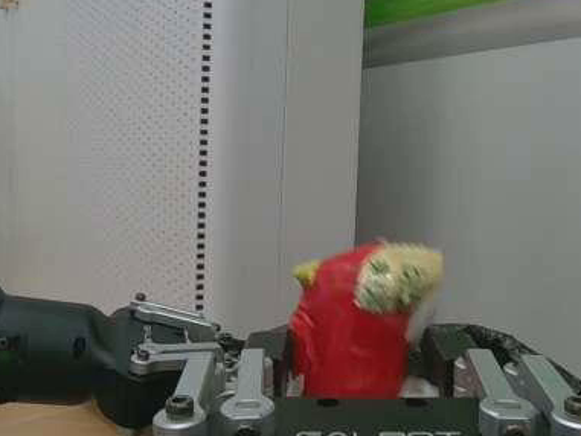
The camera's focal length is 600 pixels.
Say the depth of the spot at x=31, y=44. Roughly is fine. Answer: I'd say 56 inches.
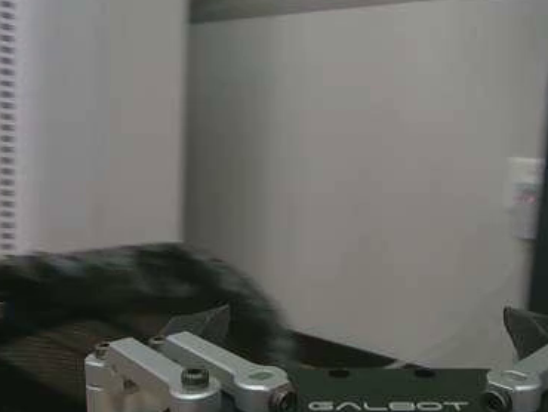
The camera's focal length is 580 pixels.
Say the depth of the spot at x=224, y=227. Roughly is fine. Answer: I'd say 51 inches.
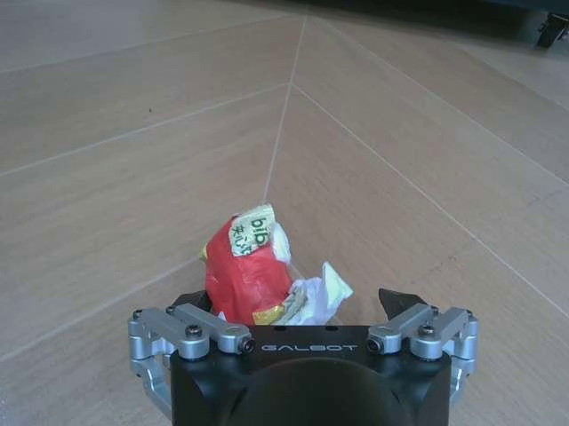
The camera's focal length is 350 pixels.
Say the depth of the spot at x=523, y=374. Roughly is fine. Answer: I'd say 8 inches.
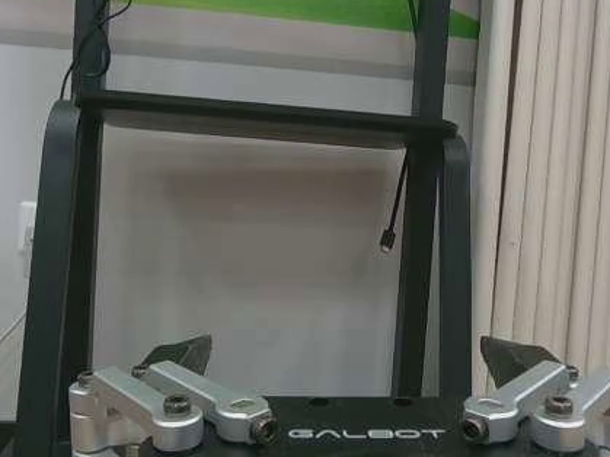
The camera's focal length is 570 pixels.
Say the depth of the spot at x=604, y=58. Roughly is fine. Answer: I'd say 35 inches.
